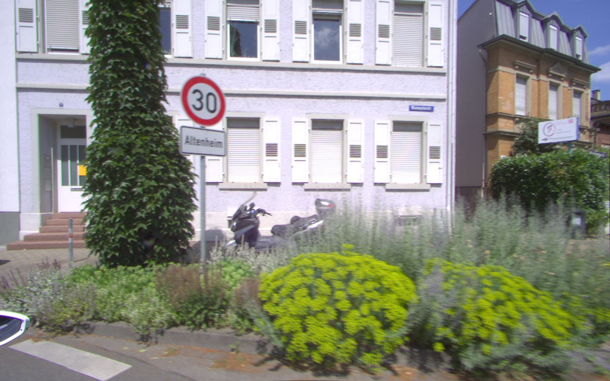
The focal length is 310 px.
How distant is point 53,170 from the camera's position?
940 centimetres

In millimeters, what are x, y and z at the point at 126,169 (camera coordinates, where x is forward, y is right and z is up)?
(4075, -2331, 334)

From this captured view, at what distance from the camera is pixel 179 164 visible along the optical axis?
473 centimetres

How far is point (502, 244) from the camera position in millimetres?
4253

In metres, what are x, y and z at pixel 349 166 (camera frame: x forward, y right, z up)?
(9.62, 1.37, 0.88)

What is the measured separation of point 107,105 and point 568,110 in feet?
68.0

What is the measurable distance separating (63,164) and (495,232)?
37.5 feet

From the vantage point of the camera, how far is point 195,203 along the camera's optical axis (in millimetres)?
4705

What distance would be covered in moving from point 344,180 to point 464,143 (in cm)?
1046

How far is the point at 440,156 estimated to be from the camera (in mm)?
9804

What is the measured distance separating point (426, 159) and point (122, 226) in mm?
8578

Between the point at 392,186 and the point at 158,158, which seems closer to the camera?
the point at 158,158

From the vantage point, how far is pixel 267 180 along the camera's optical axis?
939cm

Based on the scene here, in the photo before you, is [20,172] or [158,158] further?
[20,172]

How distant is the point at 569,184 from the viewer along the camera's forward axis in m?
10.3

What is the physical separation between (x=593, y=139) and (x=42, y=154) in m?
25.3

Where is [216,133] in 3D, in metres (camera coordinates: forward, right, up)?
(3.91, -1.11, 0.76)

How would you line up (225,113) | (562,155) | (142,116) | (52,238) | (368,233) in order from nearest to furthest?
(368,233) → (225,113) → (142,116) → (52,238) → (562,155)

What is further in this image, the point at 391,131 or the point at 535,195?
the point at 535,195

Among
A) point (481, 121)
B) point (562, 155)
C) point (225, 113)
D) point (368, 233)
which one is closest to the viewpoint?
point (368, 233)

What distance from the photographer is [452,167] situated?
9819 mm

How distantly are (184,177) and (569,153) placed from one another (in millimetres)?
12412

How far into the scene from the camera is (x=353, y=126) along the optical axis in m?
9.56
